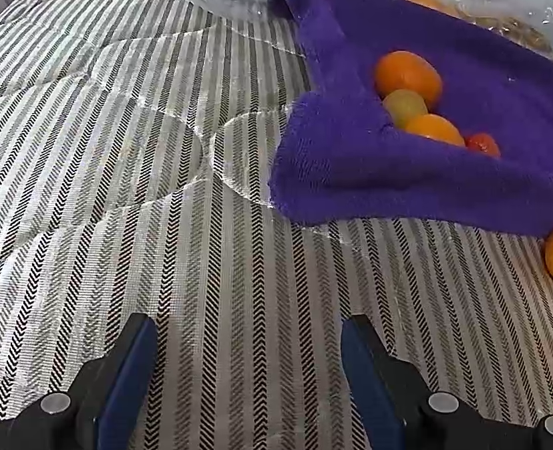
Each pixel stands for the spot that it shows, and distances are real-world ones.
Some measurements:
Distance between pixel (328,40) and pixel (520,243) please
~5.8in
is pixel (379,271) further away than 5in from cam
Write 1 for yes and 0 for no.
1
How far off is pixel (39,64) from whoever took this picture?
~7.9in
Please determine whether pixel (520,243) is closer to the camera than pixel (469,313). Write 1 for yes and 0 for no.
0
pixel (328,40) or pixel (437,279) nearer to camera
pixel (437,279)
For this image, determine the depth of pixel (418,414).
~3.0in
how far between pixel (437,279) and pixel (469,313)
~0.8in
